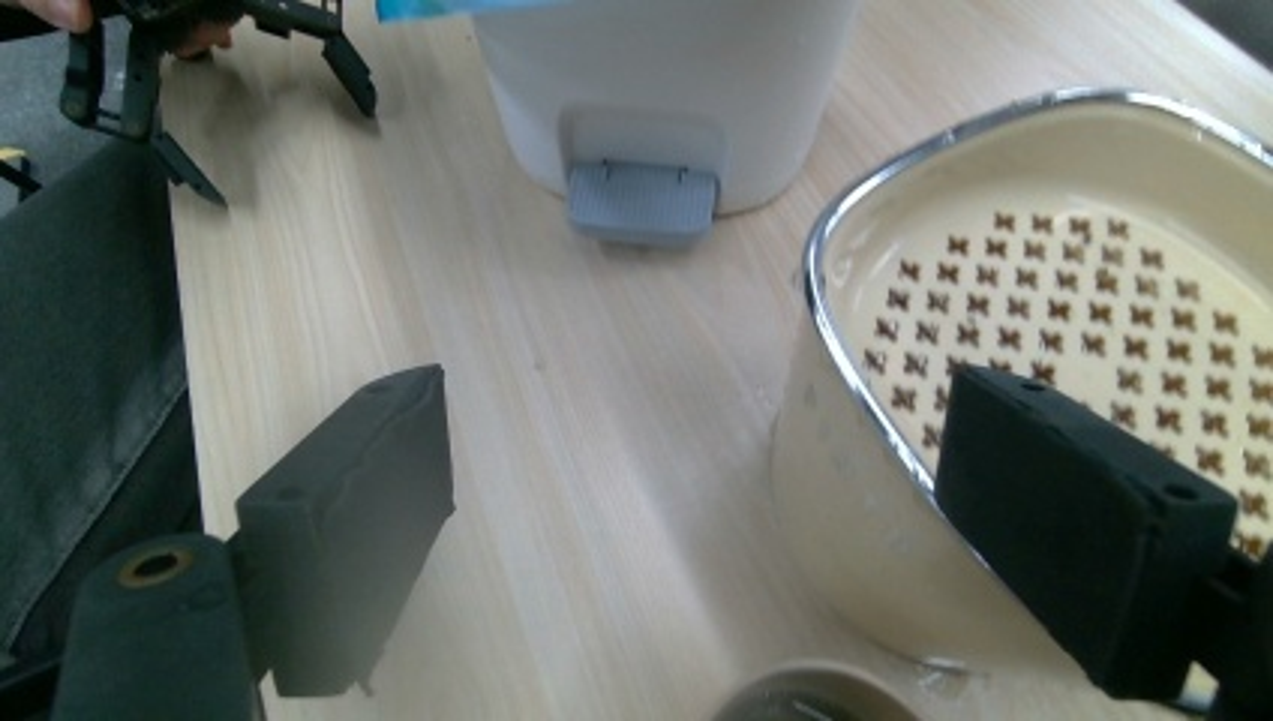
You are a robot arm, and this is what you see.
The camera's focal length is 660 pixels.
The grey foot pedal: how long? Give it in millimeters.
Approx. 68 millimetres

